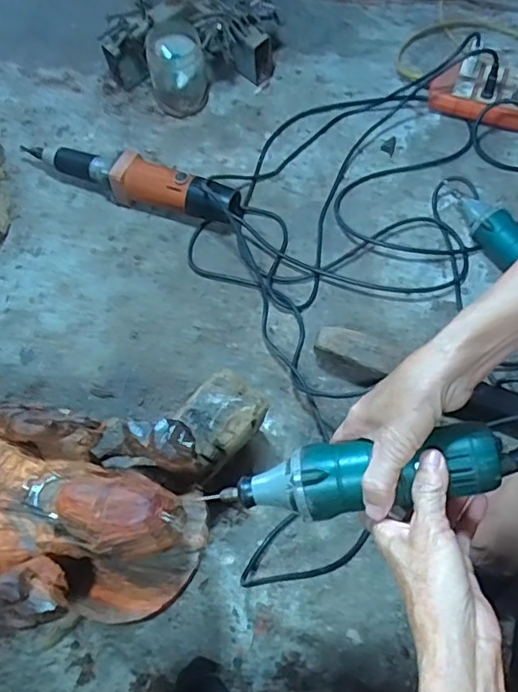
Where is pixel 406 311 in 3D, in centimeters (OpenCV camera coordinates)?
(20.8, -4.9, 78.1)

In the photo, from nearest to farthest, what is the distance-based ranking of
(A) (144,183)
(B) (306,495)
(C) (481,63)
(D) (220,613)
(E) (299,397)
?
(B) (306,495) → (D) (220,613) → (E) (299,397) → (A) (144,183) → (C) (481,63)

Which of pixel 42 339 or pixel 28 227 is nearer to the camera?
pixel 42 339

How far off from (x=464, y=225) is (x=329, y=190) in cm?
22.0

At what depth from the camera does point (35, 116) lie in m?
1.008

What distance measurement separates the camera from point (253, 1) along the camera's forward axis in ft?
3.114

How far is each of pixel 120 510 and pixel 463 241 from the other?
2.084ft

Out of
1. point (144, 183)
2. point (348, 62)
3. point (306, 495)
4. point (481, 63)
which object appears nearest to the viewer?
point (306, 495)

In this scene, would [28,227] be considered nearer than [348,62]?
Yes

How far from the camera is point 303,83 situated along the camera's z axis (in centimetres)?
102.4

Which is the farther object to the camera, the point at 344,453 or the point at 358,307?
the point at 358,307

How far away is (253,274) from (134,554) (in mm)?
475

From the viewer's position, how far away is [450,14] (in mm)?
1080

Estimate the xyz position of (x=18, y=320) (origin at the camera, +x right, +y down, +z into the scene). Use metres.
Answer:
(-0.354, -0.037, 0.810)

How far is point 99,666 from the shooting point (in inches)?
23.30

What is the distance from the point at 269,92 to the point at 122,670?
0.925 m

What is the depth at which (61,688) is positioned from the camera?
58.3 centimetres

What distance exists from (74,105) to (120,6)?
0.275 metres

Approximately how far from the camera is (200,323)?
2.585 feet

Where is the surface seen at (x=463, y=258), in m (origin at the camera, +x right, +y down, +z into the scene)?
(0.296, -0.127, 0.798)

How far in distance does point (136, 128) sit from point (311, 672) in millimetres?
885

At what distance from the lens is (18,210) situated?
2.965 ft

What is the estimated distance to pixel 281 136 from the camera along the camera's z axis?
0.954 meters
